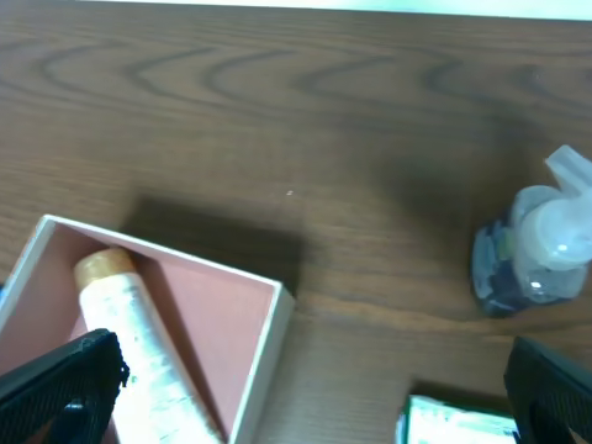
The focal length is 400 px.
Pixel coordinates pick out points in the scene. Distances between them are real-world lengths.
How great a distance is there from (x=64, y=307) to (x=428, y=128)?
379mm

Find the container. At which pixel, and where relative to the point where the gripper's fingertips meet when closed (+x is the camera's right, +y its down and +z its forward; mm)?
(231, 307), offset (-61, 43, 267)

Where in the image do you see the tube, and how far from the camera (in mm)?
(146,345), 320 mm

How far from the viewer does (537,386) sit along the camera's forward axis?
7.7cm

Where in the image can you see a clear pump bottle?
(553,241)

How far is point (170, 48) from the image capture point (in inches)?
18.20

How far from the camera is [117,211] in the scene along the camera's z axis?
40.4 cm

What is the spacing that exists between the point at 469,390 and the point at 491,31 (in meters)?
0.371

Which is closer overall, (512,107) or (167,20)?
(512,107)

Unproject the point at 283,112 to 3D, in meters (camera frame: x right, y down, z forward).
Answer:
(-0.013, -0.115, 0.422)

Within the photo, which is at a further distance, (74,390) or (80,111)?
(80,111)

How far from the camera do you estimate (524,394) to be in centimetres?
8.2

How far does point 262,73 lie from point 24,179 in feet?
0.904

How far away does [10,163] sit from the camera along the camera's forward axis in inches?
17.09

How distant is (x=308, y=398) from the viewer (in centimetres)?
33.3

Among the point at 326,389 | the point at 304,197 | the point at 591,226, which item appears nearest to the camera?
the point at 591,226

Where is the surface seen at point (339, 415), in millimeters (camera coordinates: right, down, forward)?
(36, 159, 327)

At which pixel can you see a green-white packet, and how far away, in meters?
(459, 418), 0.293 meters

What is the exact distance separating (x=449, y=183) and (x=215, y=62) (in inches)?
11.26

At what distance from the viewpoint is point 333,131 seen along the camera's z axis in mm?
410

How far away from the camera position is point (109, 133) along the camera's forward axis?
434 mm
